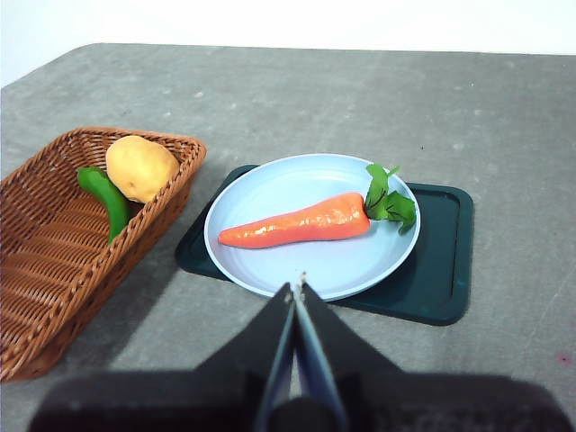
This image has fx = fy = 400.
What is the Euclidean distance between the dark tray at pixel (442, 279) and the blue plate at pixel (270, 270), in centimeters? ~14.4 centimeters
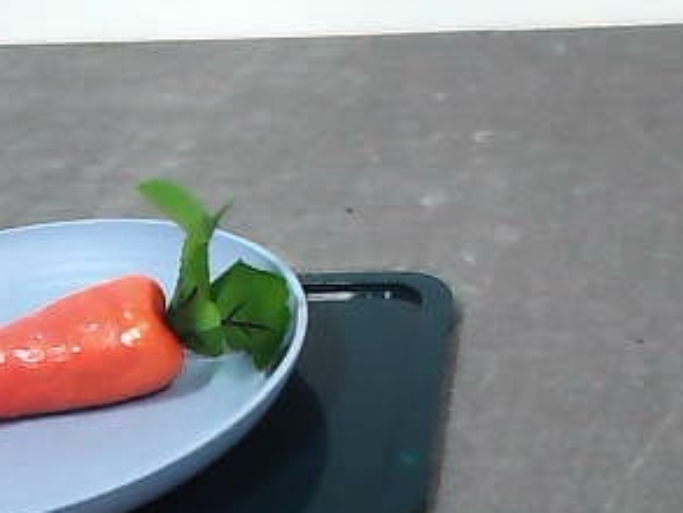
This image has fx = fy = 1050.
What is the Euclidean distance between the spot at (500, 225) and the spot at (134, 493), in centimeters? ~23.8 centimeters
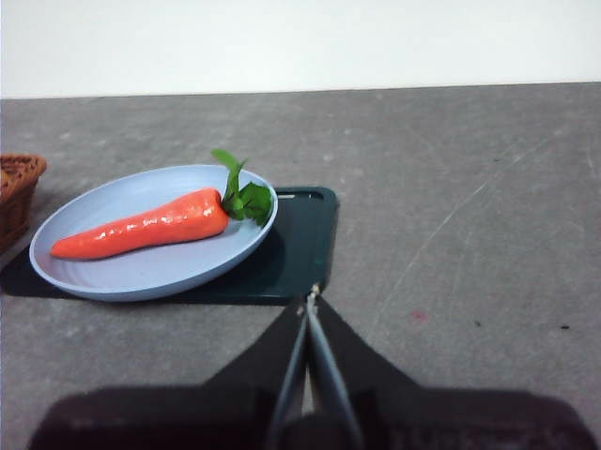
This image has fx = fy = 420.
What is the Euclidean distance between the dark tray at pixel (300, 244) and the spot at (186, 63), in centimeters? ~52.3 centimeters
